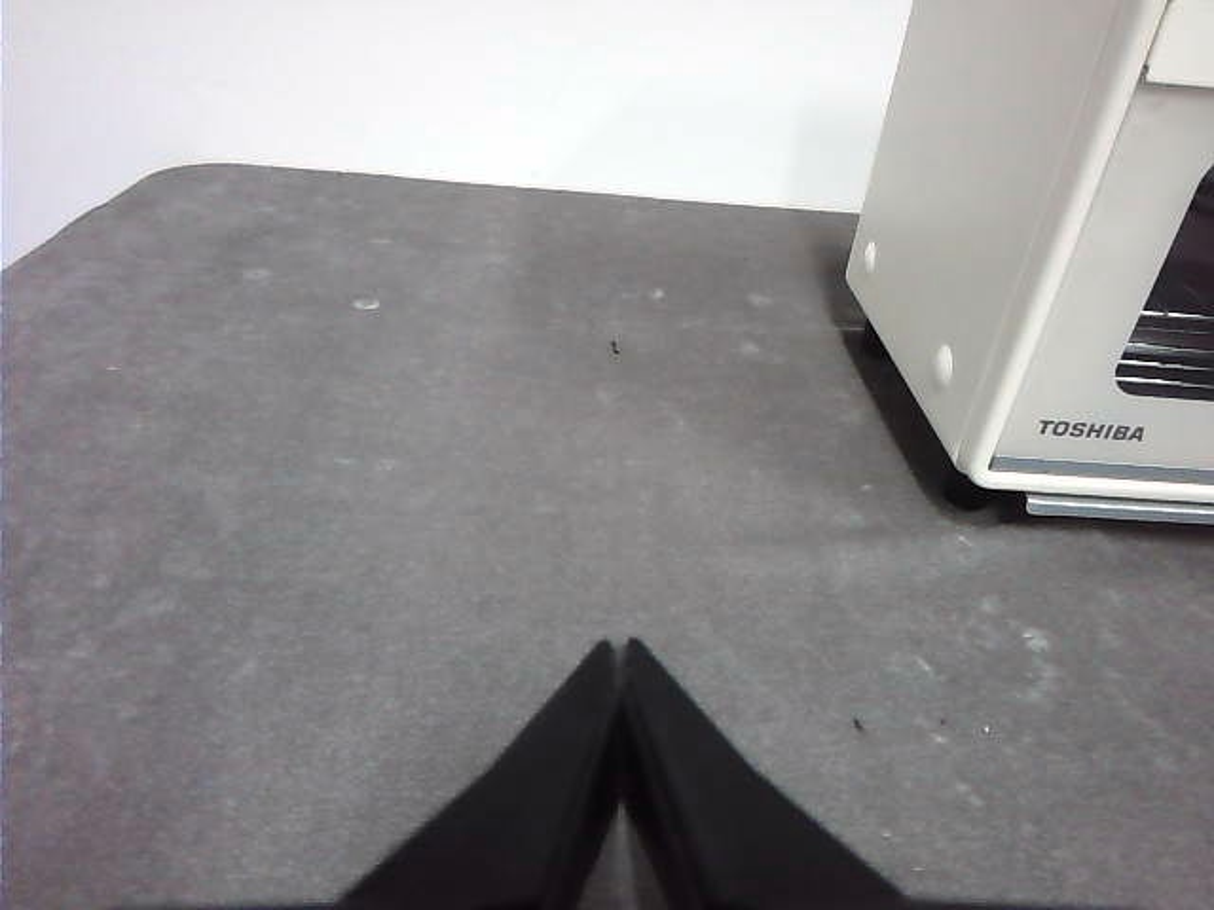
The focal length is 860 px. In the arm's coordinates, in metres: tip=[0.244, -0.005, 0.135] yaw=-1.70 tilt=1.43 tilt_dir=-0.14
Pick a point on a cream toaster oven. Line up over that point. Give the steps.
Cream toaster oven: pixel (1030, 266)
Going straight down, the gripper lands: below the picture
Offset right in the picture ~ 0.141 m
Offset up in the picture ~ 0.198 m
Picture right, in the arm's axes = (cos(yaw), sin(yaw)) = (cos(-1.70), sin(-1.70)) = (-0.129, -0.992)
Picture up, in the arm's axes = (-sin(yaw), cos(yaw)) = (0.992, -0.129)
Move = offset right * picture right + offset up * picture up = 0.141 * (-0.129, -0.992) + 0.198 * (0.992, -0.129) = (0.178, -0.165) m
New position = tip + move = (0.244, -0.005) + (0.178, -0.165) = (0.422, -0.170) m
Length of the move = sqrt(0.178**2 + (-0.165)**2) = 0.243 m
Lined up before moving (within 0.02 m)? 0.243 >= 0.02, so no
